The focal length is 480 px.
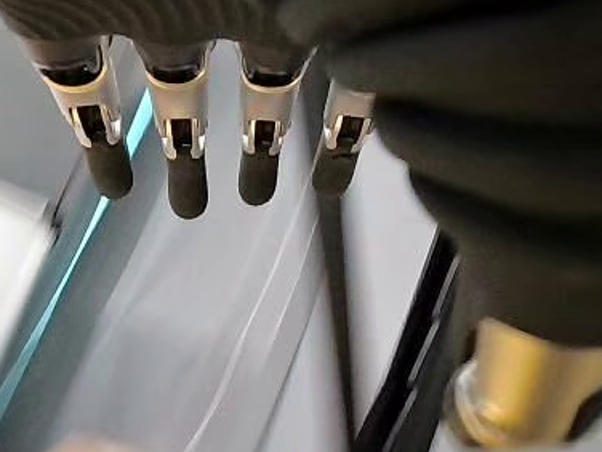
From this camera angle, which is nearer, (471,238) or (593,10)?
(593,10)

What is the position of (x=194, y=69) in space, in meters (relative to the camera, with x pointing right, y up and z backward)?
(-0.027, 0.039, -0.123)

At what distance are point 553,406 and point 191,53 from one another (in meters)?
0.099

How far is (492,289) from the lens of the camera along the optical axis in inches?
3.22

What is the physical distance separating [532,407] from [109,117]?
12.5cm

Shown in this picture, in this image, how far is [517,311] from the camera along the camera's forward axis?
0.083m

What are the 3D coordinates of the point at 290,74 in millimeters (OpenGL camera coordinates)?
(-3, 36, -121)

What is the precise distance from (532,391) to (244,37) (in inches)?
3.24

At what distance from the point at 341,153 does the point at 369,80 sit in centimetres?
8.1

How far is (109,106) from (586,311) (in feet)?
0.394

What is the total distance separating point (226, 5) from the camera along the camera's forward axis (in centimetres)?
7.7

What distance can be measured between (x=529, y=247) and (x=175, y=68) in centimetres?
8.3

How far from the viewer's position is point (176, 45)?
0.087m

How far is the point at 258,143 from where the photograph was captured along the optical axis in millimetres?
155

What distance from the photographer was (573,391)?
91 millimetres

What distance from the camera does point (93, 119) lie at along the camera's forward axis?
0.441 feet

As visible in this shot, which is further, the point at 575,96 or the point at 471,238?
the point at 471,238

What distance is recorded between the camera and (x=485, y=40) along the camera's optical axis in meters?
0.055

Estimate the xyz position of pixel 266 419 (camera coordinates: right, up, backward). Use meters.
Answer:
(-0.064, -0.362, -0.872)

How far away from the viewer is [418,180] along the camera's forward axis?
0.249ft
